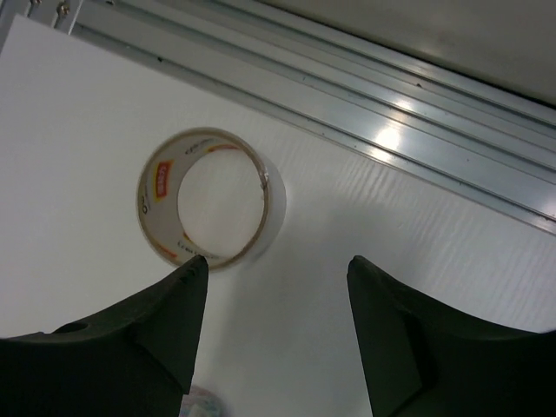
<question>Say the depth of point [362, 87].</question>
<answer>23.1 cm</answer>
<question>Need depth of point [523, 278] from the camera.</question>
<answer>20.6 cm</answer>
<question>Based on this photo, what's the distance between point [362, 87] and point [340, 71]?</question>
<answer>1.9 cm</answer>
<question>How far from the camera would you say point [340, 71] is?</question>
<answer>23.4 cm</answer>
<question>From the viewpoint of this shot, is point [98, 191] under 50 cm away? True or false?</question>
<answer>True</answer>
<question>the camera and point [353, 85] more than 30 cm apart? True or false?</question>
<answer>False</answer>
